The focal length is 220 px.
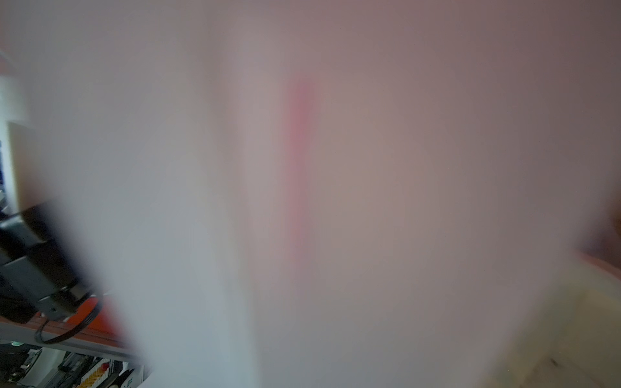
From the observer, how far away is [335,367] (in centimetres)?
18.3

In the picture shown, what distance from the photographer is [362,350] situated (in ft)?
0.565

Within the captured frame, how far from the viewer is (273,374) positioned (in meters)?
0.191
